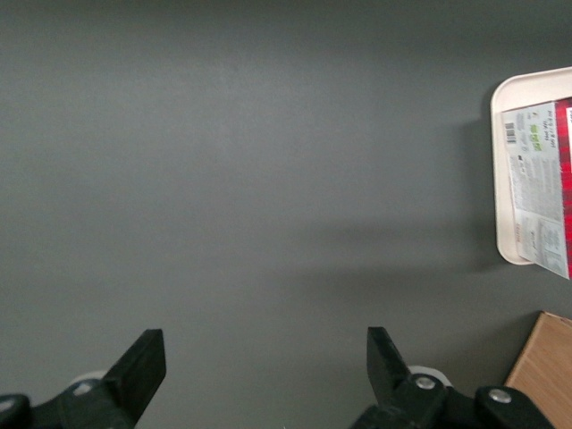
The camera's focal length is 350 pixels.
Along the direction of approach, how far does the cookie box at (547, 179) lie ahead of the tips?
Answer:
10.7 inches
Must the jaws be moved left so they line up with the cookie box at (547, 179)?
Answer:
No
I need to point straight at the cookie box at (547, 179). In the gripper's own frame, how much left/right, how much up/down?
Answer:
Right by 13.1 inches, up by 2.3 inches
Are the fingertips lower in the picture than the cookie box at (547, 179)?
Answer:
Yes
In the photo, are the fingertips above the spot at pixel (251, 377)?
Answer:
Yes
